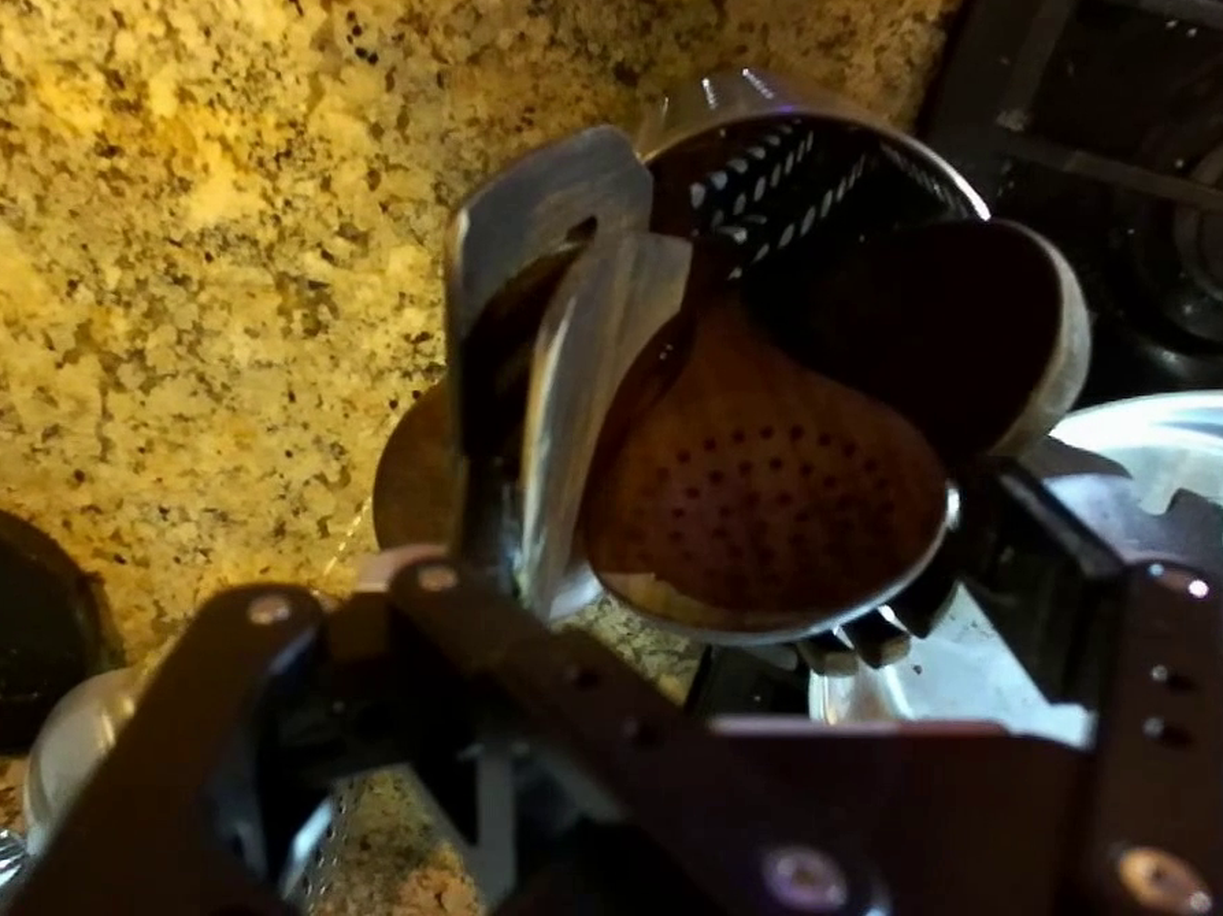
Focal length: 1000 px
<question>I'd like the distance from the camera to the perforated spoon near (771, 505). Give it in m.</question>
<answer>0.233 m.</answer>
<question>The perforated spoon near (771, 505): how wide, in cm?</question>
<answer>7.3 cm.</answer>
